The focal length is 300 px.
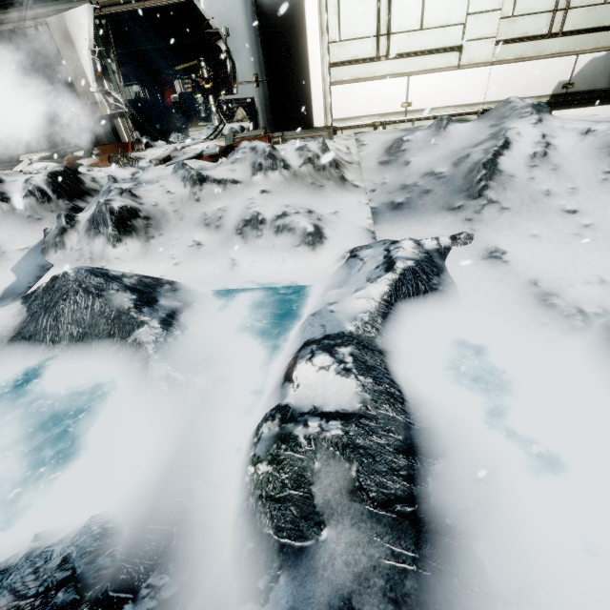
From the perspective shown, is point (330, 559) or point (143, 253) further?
point (143, 253)

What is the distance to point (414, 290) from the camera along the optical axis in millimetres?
3188

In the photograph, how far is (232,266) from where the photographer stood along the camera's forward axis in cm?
417

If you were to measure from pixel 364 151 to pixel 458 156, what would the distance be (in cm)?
241

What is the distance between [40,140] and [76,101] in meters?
1.59

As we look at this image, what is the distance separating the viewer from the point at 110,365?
9.84 ft

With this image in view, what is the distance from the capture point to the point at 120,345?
10.0 ft

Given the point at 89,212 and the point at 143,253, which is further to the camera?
the point at 89,212

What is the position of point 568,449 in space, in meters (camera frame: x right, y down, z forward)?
(1.78, 0.98, 2.06)

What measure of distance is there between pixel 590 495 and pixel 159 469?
2.74 metres

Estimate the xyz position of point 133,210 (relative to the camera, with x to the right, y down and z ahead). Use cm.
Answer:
(-257, -142, 458)

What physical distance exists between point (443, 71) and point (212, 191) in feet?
20.3

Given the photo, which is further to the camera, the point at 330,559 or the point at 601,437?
the point at 601,437

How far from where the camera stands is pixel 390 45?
22.3ft

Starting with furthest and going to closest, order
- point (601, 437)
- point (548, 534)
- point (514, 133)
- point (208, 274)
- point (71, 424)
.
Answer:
point (514, 133)
point (208, 274)
point (71, 424)
point (601, 437)
point (548, 534)

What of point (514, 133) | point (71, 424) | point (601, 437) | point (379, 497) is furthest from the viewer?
point (514, 133)

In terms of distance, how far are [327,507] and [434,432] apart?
90 cm

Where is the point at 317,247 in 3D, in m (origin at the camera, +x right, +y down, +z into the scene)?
(0.18, -0.78, 4.15)

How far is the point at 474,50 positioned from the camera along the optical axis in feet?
22.2

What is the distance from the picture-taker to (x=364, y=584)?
4.42 feet

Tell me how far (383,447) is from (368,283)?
6.08 feet

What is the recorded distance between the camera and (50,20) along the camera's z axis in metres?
6.79

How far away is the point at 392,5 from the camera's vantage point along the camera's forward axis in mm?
6441
